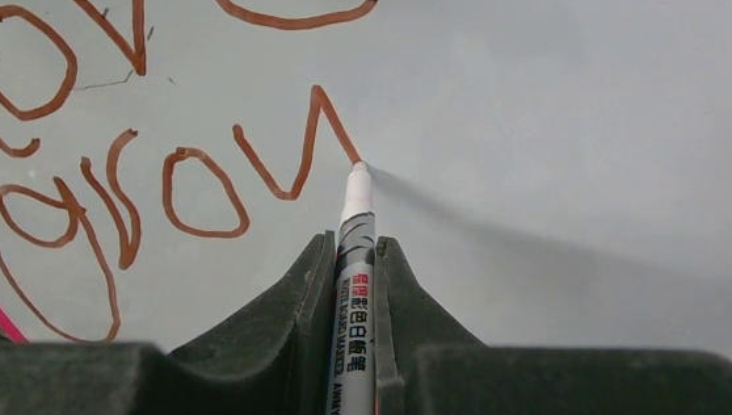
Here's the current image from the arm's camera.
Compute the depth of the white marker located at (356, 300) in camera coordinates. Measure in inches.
4.8in
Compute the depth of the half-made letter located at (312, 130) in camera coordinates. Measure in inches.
7.1in
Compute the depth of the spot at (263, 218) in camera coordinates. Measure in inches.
8.0in
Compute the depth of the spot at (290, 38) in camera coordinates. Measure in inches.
6.5in
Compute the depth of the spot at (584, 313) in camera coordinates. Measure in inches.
8.8in
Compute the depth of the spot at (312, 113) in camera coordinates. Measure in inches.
7.0in
